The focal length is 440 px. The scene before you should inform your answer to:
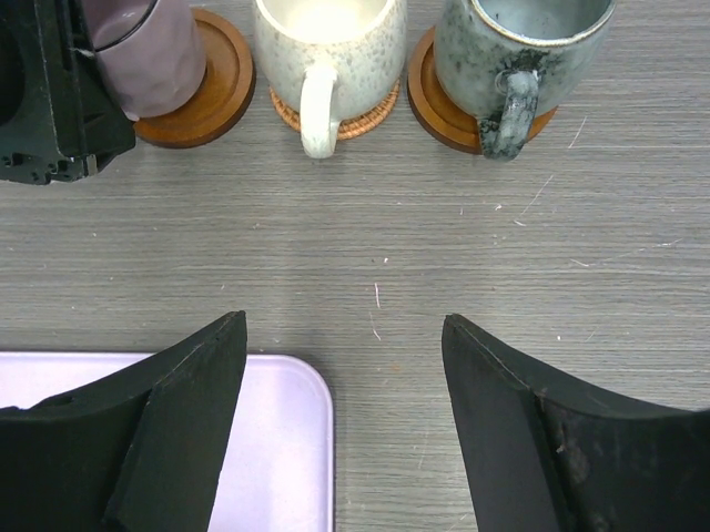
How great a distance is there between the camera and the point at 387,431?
0.914ft

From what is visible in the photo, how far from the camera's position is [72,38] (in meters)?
0.18

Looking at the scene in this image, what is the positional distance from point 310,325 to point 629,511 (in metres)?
0.24

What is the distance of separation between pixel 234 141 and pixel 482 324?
0.22 m

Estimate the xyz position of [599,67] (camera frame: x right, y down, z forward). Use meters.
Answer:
(0.185, -0.150, 0.318)

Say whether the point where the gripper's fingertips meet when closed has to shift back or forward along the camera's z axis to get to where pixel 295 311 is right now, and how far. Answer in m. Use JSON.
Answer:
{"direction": "forward", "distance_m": 0.145}

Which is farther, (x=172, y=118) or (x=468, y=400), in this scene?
(x=172, y=118)

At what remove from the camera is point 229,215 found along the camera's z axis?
30.8cm

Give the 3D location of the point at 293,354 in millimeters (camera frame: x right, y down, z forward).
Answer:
(-37, 55, 290)

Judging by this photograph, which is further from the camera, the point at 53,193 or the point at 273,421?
the point at 53,193

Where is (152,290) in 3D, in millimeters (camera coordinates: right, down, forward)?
(-136, 14, 301)

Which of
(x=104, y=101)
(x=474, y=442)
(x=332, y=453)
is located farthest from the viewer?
(x=332, y=453)

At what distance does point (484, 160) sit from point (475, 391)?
0.23 meters

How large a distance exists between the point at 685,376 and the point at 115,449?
0.33m

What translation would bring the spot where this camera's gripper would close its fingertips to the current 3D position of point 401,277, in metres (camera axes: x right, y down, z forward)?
(0.037, -0.013, 0.146)

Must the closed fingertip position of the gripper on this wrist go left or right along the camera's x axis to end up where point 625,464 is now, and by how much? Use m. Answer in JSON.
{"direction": "right", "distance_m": 0.036}

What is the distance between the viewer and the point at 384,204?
306mm

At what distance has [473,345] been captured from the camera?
11.2cm

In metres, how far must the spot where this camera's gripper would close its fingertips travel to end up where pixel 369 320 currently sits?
0.14

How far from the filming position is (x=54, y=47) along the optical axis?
171 millimetres

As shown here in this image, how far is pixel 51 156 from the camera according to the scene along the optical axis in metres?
0.18

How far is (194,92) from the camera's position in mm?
293

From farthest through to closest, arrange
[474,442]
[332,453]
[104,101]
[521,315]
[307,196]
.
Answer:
1. [307,196]
2. [521,315]
3. [332,453]
4. [104,101]
5. [474,442]

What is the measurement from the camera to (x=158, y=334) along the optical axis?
295 mm

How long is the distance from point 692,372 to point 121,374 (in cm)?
33.0

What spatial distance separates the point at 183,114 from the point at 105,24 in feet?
0.22
